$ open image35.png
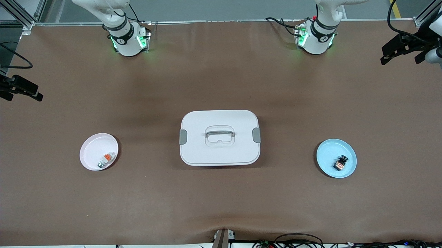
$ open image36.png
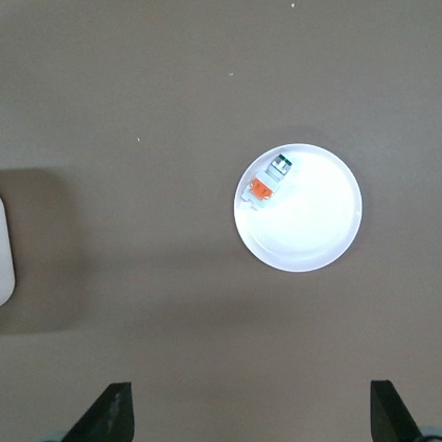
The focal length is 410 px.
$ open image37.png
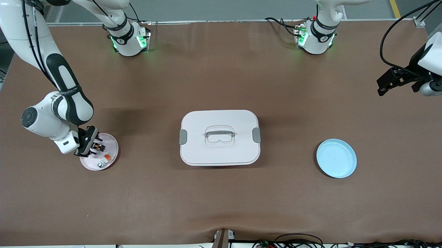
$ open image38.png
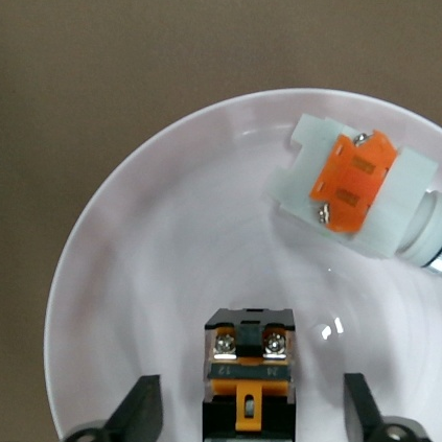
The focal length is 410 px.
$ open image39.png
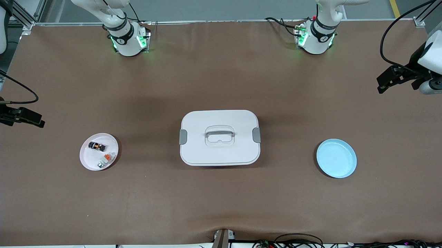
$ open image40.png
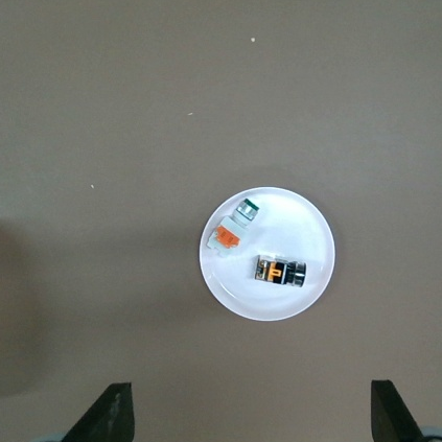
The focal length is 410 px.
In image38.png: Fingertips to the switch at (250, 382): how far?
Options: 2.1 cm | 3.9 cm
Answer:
3.9 cm
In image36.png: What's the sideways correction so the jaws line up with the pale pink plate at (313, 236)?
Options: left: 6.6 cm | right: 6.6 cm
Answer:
right: 6.6 cm
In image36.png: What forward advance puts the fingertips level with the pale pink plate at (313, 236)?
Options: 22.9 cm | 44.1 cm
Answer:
44.1 cm
